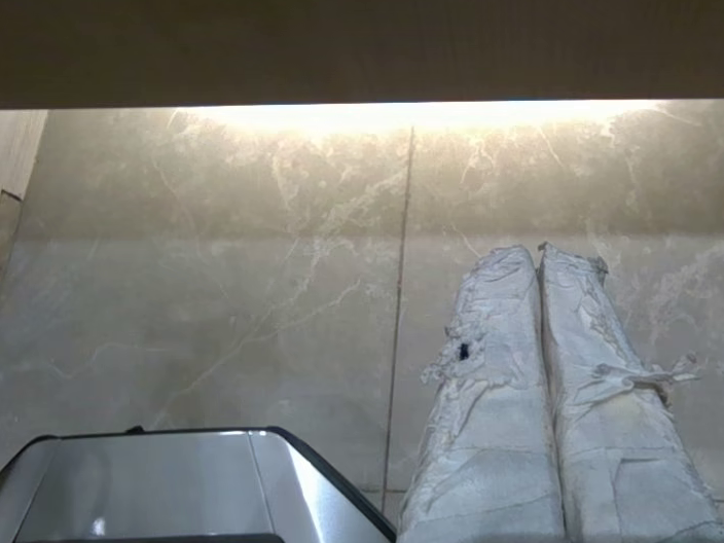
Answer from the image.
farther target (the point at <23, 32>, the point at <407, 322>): the point at <407, 322>
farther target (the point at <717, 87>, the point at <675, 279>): the point at <675, 279>
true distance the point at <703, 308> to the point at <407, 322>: 15.0 in
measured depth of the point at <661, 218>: 32.9 in
